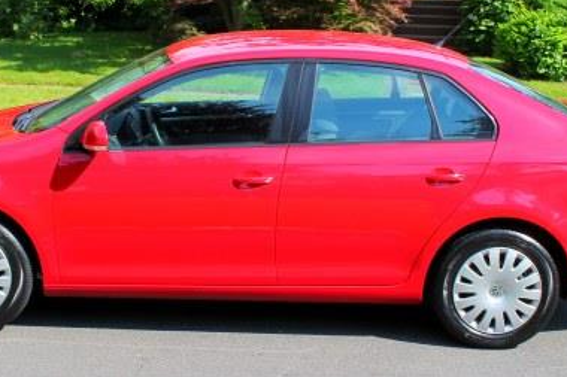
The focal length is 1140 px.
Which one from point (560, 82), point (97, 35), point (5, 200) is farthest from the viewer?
point (97, 35)

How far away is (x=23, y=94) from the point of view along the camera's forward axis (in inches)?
660

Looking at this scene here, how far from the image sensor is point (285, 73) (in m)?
6.09

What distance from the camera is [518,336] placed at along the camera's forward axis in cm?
609

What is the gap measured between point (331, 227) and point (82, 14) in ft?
70.0

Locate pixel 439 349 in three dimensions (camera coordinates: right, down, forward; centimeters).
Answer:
(83, 86, 611)

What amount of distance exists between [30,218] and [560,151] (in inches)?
110

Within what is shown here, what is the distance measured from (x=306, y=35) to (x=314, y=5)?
1505cm

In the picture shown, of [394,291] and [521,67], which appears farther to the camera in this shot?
[521,67]

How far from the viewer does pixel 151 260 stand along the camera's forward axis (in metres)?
6.03

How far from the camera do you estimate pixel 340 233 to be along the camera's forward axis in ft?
19.6

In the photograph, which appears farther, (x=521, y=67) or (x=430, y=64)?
(x=521, y=67)

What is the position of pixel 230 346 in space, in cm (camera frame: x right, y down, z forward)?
(-28, 84, 607)

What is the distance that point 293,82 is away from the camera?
6.07m

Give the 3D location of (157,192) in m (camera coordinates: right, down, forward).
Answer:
(-0.66, 0.02, 5.94)

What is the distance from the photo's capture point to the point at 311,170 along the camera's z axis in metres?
5.94

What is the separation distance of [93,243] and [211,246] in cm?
62

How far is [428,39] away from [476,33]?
1.37 metres

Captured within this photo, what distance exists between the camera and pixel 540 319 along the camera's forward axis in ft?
20.0

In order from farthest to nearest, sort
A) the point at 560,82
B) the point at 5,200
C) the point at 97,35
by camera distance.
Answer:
1. the point at 97,35
2. the point at 560,82
3. the point at 5,200

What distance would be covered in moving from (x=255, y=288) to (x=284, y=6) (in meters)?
16.0

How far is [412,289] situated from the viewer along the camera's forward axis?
240 inches

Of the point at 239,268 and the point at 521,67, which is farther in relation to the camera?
the point at 521,67
